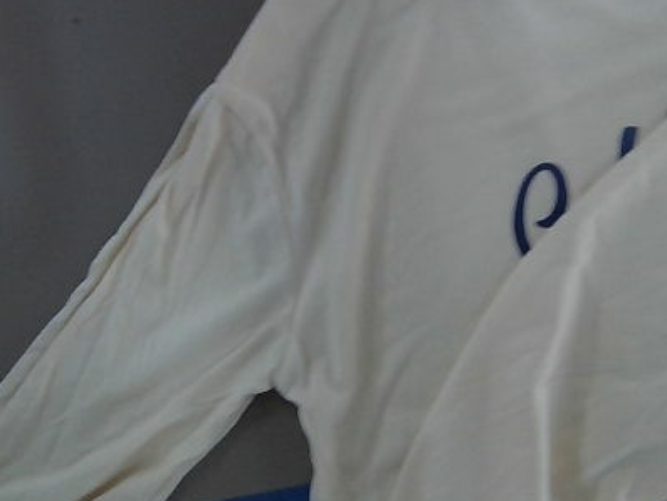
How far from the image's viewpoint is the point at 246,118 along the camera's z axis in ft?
1.329

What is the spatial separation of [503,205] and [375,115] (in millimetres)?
77

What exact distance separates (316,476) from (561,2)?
0.252 m

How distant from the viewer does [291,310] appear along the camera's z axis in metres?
0.395

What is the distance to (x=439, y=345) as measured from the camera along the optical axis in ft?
1.211

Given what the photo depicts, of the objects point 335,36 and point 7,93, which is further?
point 7,93

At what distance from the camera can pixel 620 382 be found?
34.1 centimetres

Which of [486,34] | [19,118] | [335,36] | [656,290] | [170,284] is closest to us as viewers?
[656,290]

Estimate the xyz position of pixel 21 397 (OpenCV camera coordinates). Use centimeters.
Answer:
(-17.9, 8.4, 44.1)

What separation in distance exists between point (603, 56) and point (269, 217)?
0.176 m

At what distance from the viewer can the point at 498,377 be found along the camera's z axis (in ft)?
1.173

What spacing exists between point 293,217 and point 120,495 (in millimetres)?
179

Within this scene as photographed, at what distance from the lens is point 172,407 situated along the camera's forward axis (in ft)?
1.361

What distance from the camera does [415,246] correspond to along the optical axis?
374 mm

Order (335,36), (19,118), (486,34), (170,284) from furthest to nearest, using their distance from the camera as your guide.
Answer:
(19,118) > (170,284) > (335,36) > (486,34)

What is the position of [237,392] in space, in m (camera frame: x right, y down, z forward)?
(-0.050, 0.073, 0.403)

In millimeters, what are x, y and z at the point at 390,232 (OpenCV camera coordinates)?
(28, -9, 378)

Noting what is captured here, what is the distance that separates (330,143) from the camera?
15.35 inches

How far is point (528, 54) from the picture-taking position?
0.359 m

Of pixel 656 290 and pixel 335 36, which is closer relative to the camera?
pixel 656 290

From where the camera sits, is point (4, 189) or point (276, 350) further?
point (4, 189)

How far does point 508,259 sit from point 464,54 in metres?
0.099

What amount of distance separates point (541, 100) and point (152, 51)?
0.694ft
